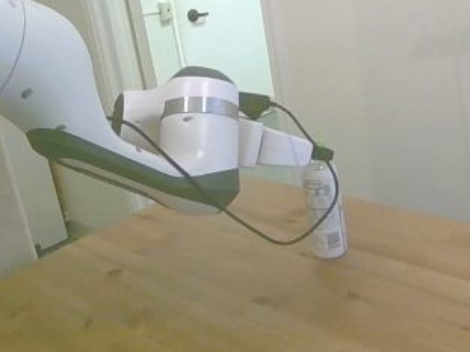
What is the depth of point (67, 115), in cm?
56.0
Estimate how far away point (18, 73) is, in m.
0.521
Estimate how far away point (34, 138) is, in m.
0.573
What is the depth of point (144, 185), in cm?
63.8
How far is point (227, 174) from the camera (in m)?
0.707
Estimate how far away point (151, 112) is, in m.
0.734
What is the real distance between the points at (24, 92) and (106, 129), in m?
0.087
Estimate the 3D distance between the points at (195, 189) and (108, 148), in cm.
11.9
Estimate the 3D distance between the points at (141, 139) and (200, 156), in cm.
11.5
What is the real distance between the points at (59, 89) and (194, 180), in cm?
19.0
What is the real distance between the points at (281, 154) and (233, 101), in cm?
11.7
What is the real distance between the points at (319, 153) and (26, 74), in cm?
50.5
